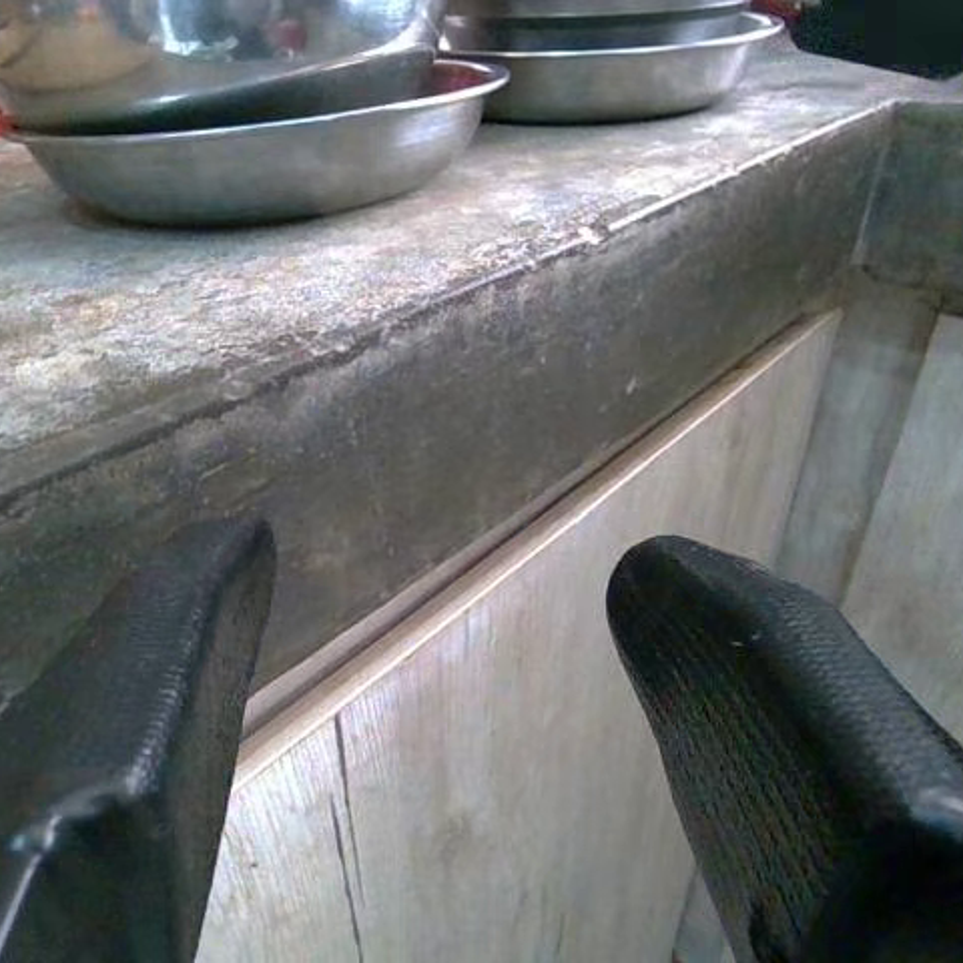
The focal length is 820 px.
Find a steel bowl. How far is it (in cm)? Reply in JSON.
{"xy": [332, 161], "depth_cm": 22.1}
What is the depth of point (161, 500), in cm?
14.9
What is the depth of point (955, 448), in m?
0.410
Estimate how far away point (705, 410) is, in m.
0.314
